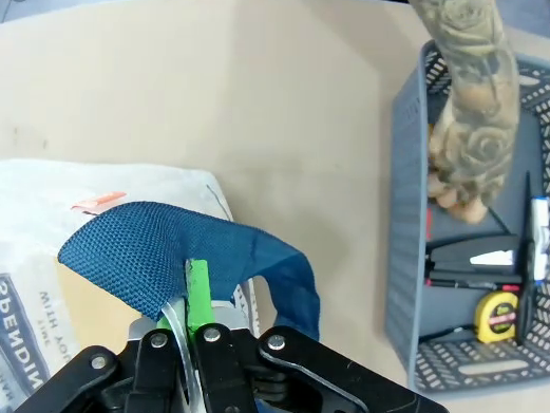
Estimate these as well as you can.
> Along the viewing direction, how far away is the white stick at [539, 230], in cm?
about 29.7 cm
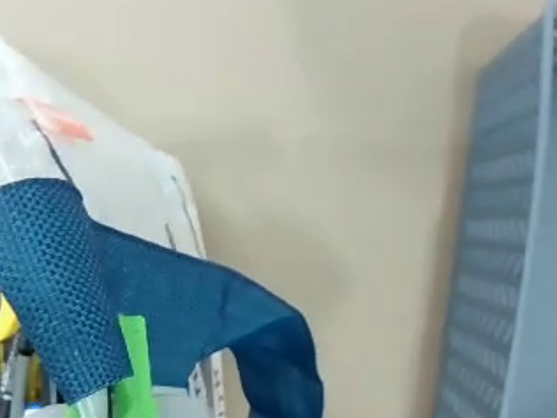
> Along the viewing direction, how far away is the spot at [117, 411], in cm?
about 11.6 cm
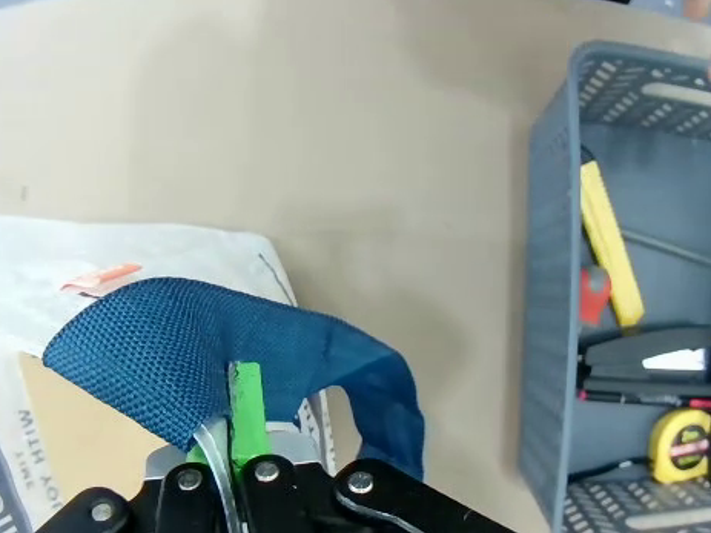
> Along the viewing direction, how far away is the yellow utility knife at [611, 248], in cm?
about 30.9 cm
